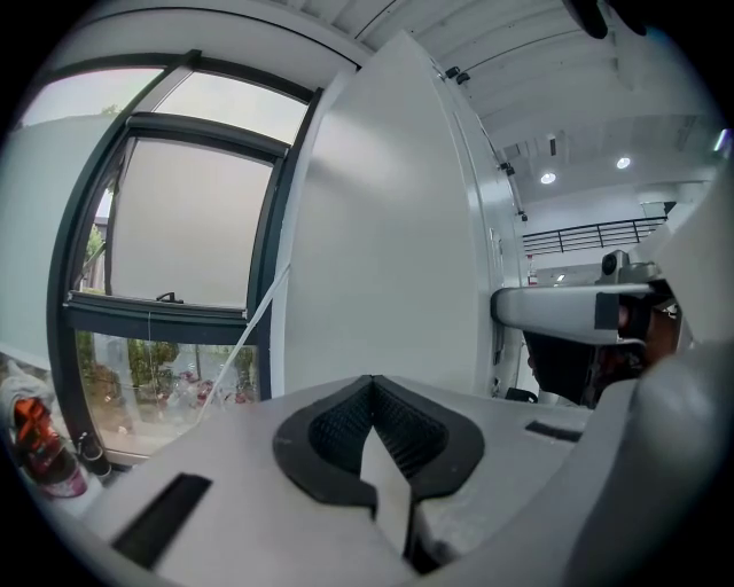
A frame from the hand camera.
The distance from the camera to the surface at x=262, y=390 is 56.5 cm.
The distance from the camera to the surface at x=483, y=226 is 11.9 cm.
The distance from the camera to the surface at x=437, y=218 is 12.1 cm.
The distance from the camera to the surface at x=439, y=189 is 12.1 cm.
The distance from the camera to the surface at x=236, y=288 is 62.0 cm.
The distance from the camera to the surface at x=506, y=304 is 8.8 cm.
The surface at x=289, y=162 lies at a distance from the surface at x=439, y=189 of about 86.4 cm.
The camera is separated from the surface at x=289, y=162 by 65.9 cm.
